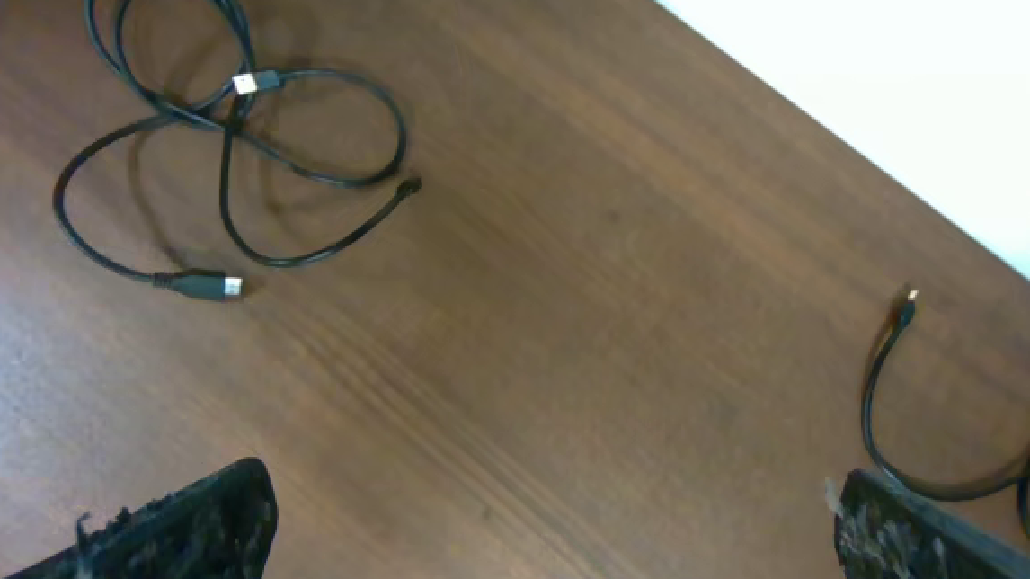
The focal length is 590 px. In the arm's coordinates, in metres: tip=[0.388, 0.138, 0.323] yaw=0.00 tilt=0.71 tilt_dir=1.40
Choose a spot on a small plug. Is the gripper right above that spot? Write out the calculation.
Small plug: pixel (204, 285)
Where the gripper would land: (493, 451)
Offset right in the image ≈ -0.208 m
Offset up in the image ≈ 0.111 m
Image right, in the arm's axes = (cos(yaw), sin(yaw)) = (cos(0.00), sin(0.00)) = (1.000, 0.000)
Image up, in the arm's axes = (-sin(yaw), cos(yaw)) = (0.000, 1.000)
Move = offset right * image right + offset up * image up = -0.208 * (1.000, 0.000) + 0.111 * (0.000, 1.000) = (-0.208, 0.111) m
Target = tip + move = (0.388, 0.138) + (-0.208, 0.111) = (0.180, 0.249) m
Length of the move = sqrt((-0.208)^2 + 0.111^2) = 0.236 m
Lined up (within 0.02 m)? 0.236 >= 0.02, so no
